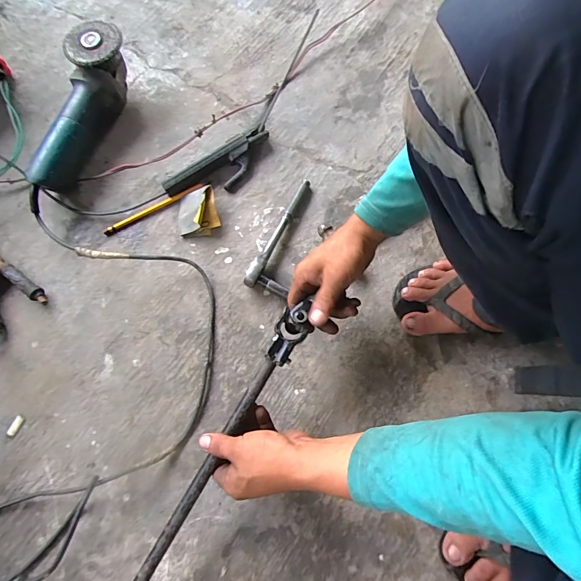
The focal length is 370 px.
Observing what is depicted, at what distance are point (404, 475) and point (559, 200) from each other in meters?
0.235

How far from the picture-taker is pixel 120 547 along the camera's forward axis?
1.544 feet

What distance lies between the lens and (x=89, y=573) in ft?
1.524

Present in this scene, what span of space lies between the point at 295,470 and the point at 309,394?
0.162 metres

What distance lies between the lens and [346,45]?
0.696m

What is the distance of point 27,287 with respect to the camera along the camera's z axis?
552 mm

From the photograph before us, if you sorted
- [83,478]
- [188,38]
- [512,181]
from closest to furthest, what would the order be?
[512,181] → [83,478] → [188,38]

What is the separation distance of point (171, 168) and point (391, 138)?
1.233 feet

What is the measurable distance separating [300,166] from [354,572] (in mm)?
579

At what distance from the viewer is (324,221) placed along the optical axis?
0.589 m

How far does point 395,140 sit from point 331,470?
528 mm

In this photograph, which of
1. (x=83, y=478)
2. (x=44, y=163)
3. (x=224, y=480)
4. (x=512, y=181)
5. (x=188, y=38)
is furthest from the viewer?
(x=188, y=38)

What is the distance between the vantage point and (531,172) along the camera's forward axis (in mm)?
197

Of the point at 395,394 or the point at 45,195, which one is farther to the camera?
the point at 45,195

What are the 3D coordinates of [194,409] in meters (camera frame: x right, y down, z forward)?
(-0.133, 0.165, 0.518)

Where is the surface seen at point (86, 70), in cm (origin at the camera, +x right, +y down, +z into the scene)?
(-32.2, -34.6, 58.9)

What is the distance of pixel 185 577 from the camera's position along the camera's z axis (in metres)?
0.460

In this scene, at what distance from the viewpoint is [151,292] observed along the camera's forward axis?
570mm

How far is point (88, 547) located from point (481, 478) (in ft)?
1.576

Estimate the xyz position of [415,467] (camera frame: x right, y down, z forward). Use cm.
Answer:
(10.3, 14.6, 30.7)

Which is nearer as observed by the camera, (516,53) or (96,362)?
(516,53)

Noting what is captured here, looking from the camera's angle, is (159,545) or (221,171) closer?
(159,545)

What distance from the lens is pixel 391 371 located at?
0.523 meters
